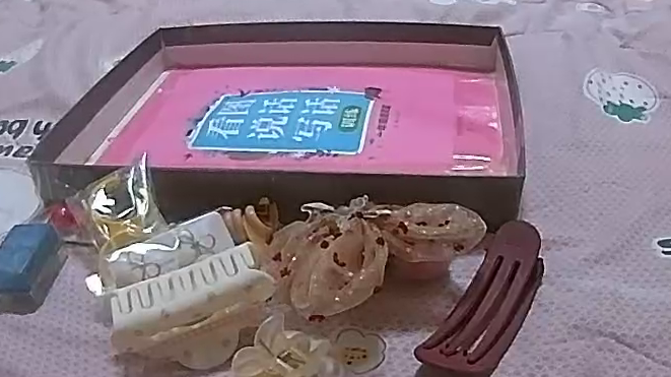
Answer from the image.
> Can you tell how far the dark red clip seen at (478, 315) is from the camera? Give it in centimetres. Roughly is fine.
28 centimetres
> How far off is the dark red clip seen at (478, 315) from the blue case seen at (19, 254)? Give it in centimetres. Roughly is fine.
24 centimetres
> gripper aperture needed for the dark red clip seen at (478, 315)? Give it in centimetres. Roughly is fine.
3 centimetres
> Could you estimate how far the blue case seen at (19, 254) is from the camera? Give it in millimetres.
302 millimetres
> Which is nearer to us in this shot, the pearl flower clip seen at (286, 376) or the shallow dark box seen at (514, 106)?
the pearl flower clip
